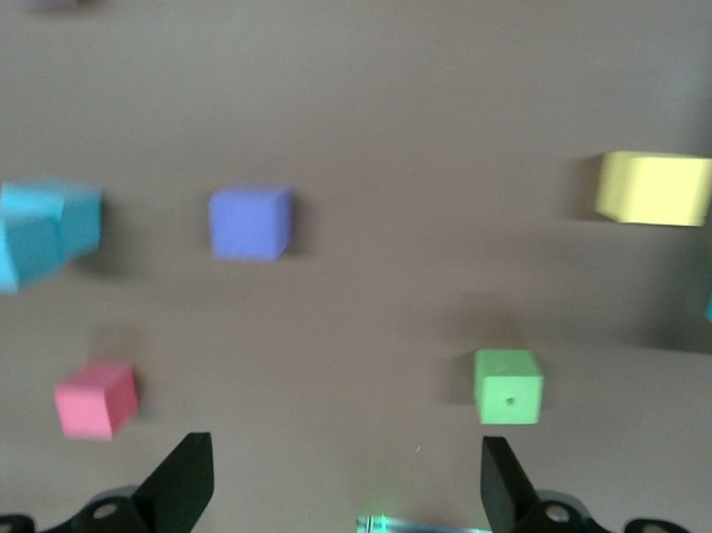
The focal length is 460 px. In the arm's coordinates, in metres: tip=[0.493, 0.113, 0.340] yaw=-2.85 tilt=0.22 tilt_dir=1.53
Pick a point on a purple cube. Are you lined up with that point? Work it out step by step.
Purple cube: at (251, 215)
Where the gripper would land: (391, 230)
Offset right in the picture ≈ -0.131 m
Offset up in the picture ≈ 0.029 m
Picture right, in the arm's axes = (cos(yaw), sin(yaw)) = (cos(-2.85), sin(-2.85)) = (-0.958, -0.287)
Picture up, in the arm's axes = (-sin(yaw), cos(yaw)) = (0.287, -0.958)
Move = offset right * picture right + offset up * picture up = -0.131 * (-0.958, -0.287) + 0.029 * (0.287, -0.958) = (0.134, 0.010) m
Goal = tip + move = (0.493, 0.113) + (0.134, 0.010) = (0.627, 0.123) m
Distance to move = sqrt(0.134^2 + 0.010^2) = 0.134 m
Lined up (within 0.02 m)? 0.134 >= 0.02, so no
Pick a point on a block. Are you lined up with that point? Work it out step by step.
Block: at (645, 188)
Where the gripper would land: (391, 230)
Offset right in the picture ≈ 0.227 m
Offset up in the picture ≈ 0.054 m
Picture right, in the arm's axes = (cos(yaw), sin(yaw)) = (cos(-2.85), sin(-2.85)) = (-0.958, -0.287)
Picture up, in the arm's axes = (-sin(yaw), cos(yaw)) = (0.287, -0.958)
Move = offset right * picture right + offset up * picture up = 0.227 * (-0.958, -0.287) + 0.054 * (0.287, -0.958) = (-0.202, -0.117) m
Goal = tip + move = (0.493, 0.113) + (-0.202, -0.117) = (0.291, -0.004) m
Distance to move = sqrt((-0.202)^2 + (-0.117)^2) = 0.233 m
Lined up (within 0.02 m)? 0.233 >= 0.02, so no
